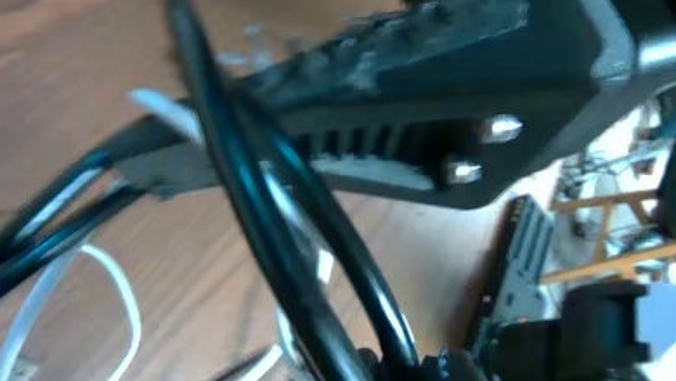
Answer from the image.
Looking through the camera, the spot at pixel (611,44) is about 0.076m away.
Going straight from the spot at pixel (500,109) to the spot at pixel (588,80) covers 0.014m.
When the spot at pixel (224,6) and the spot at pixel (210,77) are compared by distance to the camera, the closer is the spot at pixel (210,77).
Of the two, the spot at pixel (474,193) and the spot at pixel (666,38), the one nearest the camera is the spot at pixel (666,38).
